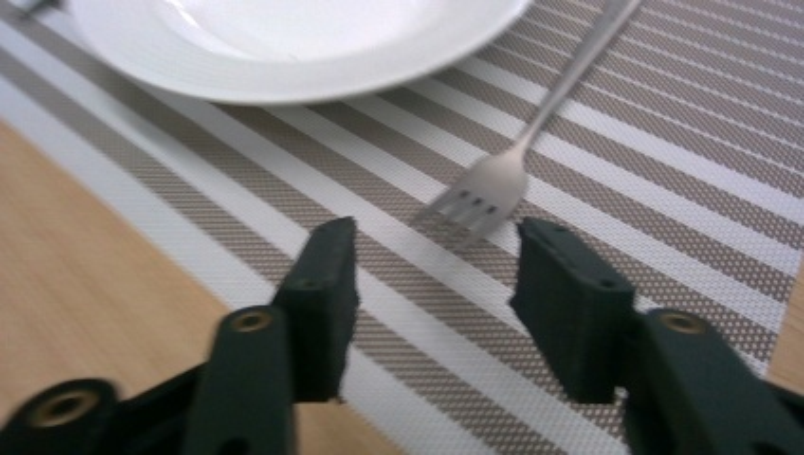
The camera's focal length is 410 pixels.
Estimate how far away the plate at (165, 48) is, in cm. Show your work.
True size ~ 13.5 cm
Edge pixels: (95, 52), (473, 52)
Apparent size = 473 - 95 = 378 px
Distance = focal length * true size / apparent size = 410 * 13.5 / 378 = 14.6 cm
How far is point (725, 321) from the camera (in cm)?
13.1
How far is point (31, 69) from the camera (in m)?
0.200
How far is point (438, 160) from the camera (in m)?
0.165
